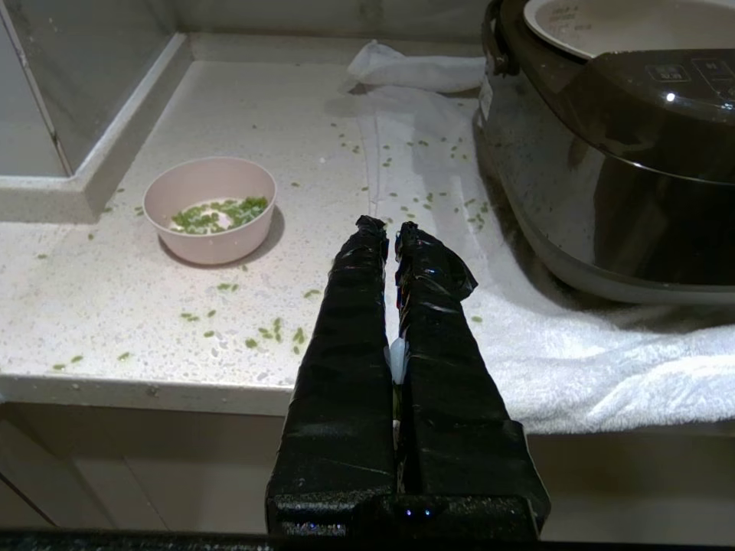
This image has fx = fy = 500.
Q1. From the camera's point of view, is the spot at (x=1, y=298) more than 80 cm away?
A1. No

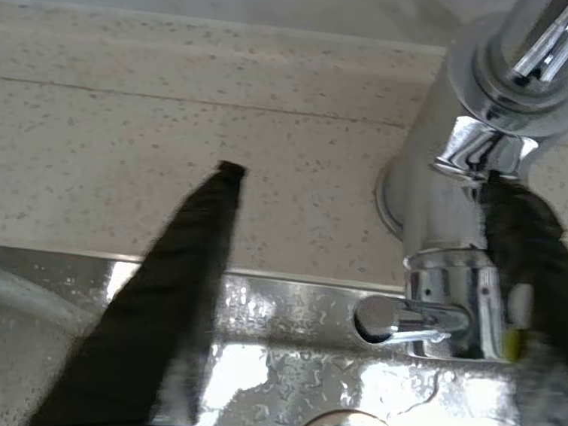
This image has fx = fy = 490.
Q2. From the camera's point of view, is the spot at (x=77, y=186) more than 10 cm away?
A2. Yes

